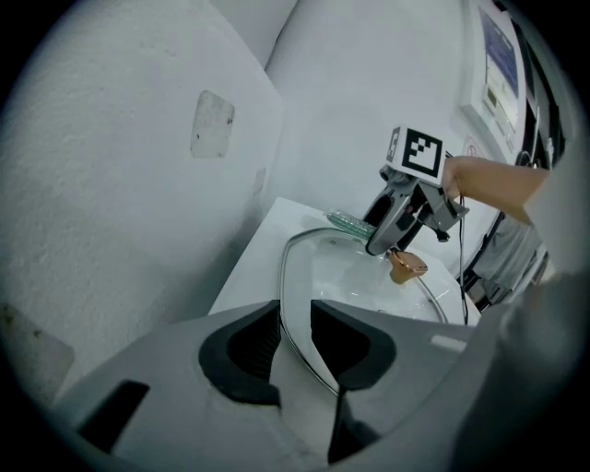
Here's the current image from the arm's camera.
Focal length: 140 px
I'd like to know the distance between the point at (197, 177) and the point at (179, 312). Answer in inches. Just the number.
6.0
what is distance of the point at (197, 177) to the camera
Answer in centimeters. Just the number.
11.0
